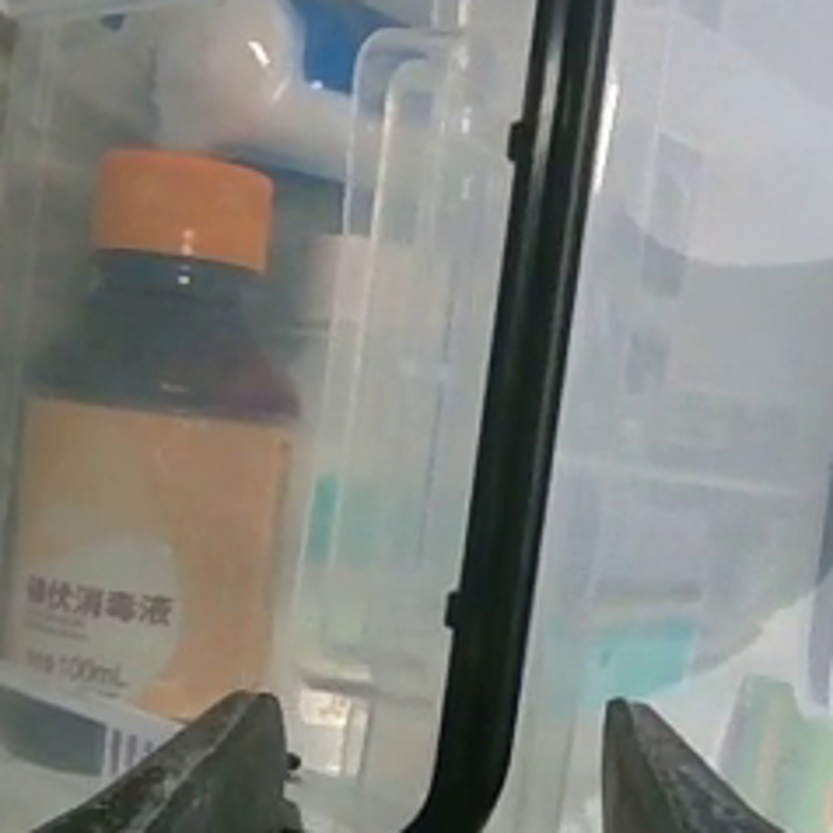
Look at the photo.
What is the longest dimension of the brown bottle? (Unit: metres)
0.087 metres
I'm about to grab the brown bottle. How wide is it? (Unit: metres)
0.043 metres
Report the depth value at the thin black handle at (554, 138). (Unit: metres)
0.136 metres
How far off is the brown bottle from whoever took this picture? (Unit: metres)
0.213 metres
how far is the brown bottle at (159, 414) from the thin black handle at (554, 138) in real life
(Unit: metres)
0.098 metres
